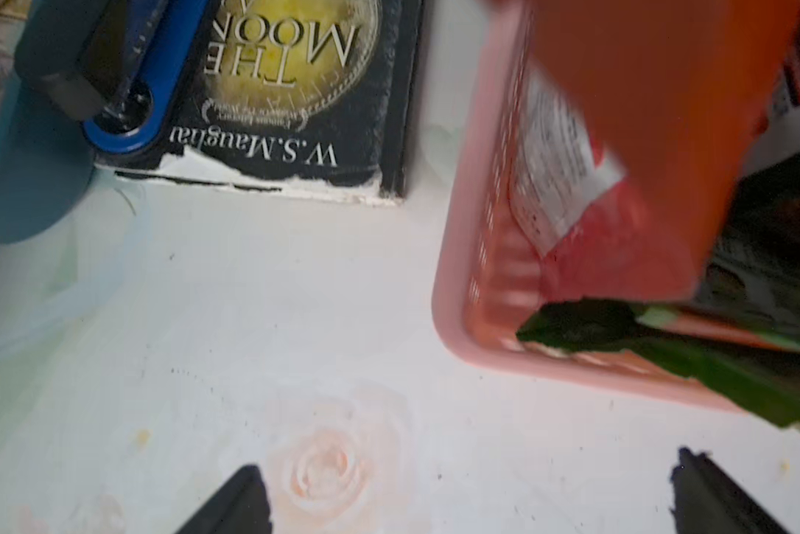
distance from fingertips to the black book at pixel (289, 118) in centimetres?
=> 19.6 centimeters
Give the along-axis distance from the fingertip plane to the blue stapler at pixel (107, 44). Measure in centimetres.
=> 14.3 centimeters
In which direction and by how much should the end effector translate sideways to align with the blue stapler in centimetres?
=> 14.6 centimeters to the left
